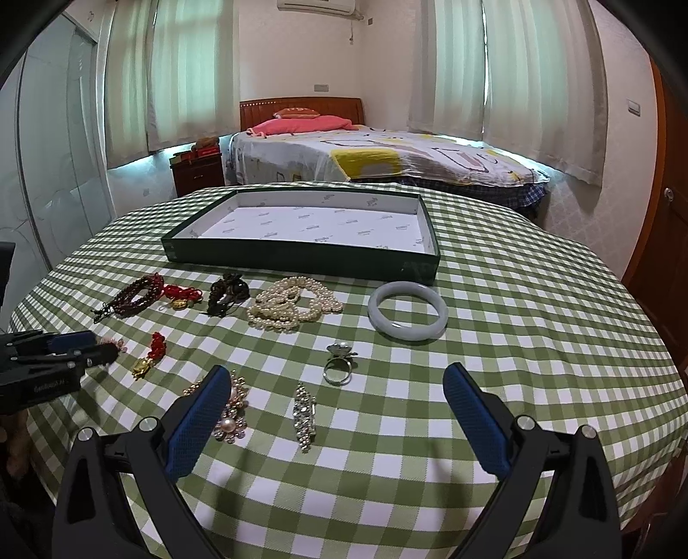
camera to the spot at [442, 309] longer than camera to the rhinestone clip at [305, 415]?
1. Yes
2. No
1.
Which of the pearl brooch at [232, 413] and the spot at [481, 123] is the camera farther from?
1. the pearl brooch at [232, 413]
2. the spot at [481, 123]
2.
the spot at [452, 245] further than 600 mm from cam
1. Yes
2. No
2.
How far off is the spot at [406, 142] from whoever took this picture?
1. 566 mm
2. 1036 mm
2.
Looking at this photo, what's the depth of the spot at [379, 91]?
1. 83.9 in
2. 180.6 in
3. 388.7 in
1.
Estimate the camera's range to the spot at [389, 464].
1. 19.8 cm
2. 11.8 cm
2.
